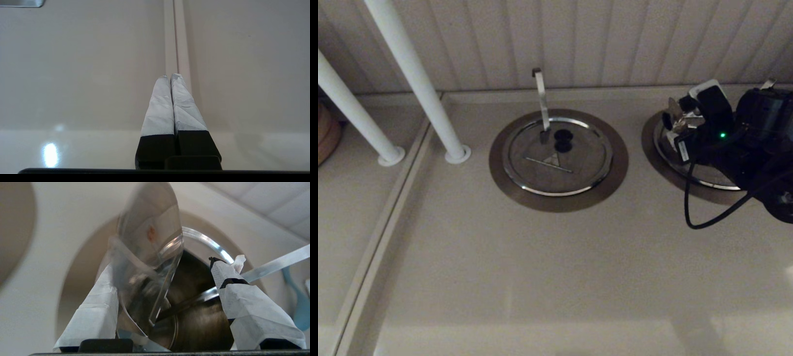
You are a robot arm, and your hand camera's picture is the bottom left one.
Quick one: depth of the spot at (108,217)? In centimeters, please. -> 20.7
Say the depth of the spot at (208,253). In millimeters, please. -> 264
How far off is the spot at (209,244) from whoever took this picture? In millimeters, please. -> 264
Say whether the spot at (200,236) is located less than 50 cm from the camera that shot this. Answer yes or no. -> yes
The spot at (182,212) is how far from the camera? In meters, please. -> 0.271
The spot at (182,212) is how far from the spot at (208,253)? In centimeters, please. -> 8.3
